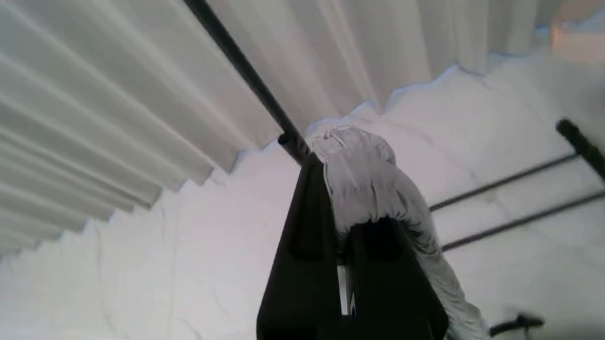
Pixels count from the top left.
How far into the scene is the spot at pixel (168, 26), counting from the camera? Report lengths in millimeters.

Maybe 1029 millimeters.

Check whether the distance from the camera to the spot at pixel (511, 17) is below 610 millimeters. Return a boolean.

false

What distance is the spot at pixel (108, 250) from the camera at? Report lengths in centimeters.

Roughly 177 centimeters from the viewpoint.

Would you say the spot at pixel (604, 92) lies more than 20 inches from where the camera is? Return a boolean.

true

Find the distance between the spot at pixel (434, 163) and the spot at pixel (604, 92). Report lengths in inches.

approx 24 inches

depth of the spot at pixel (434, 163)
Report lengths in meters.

The camera is 1.24 meters from the spot at pixel (434, 163).

